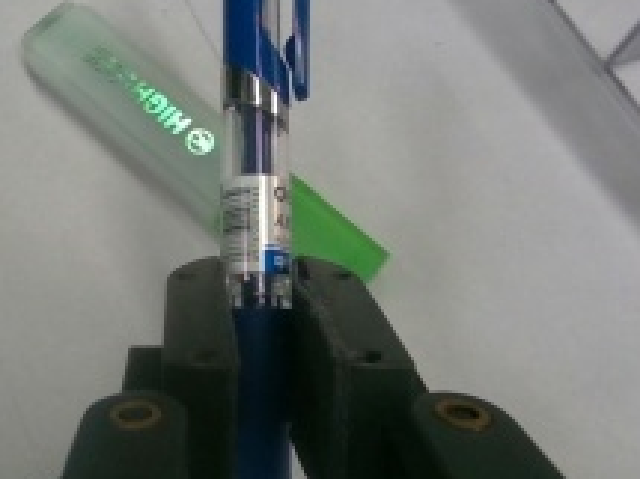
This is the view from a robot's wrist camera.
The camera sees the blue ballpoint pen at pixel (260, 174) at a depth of 3.6 in.
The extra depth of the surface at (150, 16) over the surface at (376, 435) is 4.9 in.
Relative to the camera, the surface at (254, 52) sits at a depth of 3.6 in.
